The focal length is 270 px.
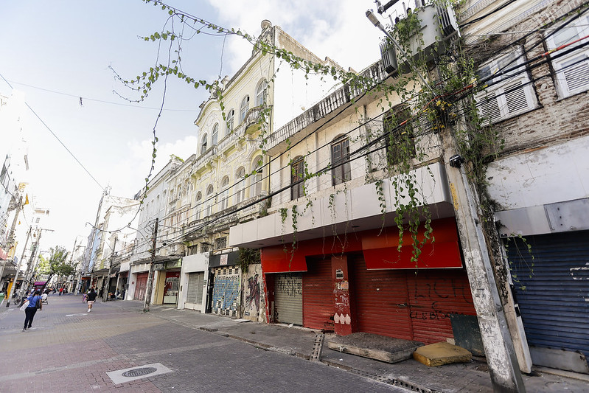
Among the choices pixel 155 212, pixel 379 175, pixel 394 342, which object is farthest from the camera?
pixel 155 212

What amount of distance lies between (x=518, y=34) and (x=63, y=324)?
2189 cm

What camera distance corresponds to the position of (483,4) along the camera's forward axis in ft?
24.7

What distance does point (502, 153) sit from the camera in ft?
21.4

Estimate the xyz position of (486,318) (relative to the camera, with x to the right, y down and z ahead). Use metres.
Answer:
(3.26, 2.06, 4.50)

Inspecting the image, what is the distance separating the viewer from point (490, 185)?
6527 mm

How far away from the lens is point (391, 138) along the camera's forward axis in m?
5.65

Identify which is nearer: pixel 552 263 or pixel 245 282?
pixel 552 263

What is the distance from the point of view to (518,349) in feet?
17.8

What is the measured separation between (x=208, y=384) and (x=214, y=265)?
11910mm

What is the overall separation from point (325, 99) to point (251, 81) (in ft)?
29.2

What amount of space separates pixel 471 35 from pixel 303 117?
633 centimetres

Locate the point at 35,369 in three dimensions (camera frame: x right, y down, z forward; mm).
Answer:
(-6063, 4048, 6203)

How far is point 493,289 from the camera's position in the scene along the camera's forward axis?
457 centimetres

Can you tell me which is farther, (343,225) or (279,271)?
(279,271)

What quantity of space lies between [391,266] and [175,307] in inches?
783

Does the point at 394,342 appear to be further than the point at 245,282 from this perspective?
No

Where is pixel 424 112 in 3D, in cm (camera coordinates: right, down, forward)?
(286, -184, 582)

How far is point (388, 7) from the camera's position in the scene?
276 inches

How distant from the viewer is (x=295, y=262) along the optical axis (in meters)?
11.4

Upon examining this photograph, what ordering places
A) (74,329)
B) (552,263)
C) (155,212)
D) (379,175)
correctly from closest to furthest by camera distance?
(552,263) → (379,175) → (74,329) → (155,212)

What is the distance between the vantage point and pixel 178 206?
24234mm

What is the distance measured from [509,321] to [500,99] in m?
5.37
